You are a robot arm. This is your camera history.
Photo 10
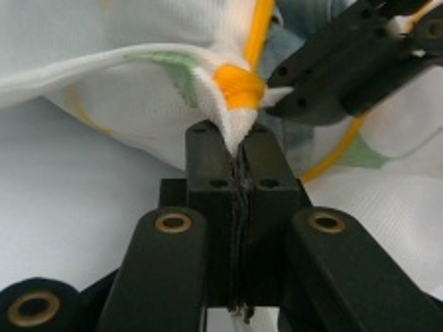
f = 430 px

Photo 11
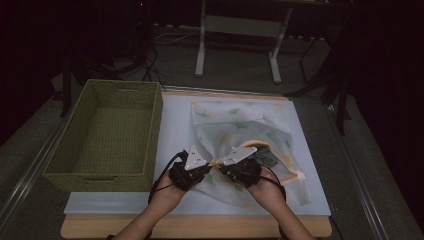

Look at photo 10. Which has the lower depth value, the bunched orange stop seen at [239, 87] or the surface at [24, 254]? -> the bunched orange stop seen at [239, 87]
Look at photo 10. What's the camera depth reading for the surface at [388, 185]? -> 0.231 metres
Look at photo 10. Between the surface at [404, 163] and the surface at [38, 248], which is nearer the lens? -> the surface at [38, 248]
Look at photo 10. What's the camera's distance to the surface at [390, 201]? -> 0.225 metres
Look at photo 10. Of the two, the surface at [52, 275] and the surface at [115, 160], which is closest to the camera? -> the surface at [52, 275]
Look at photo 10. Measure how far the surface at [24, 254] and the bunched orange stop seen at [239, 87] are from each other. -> 0.149 metres
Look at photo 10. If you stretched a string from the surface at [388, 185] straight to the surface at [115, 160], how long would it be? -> 0.145 metres
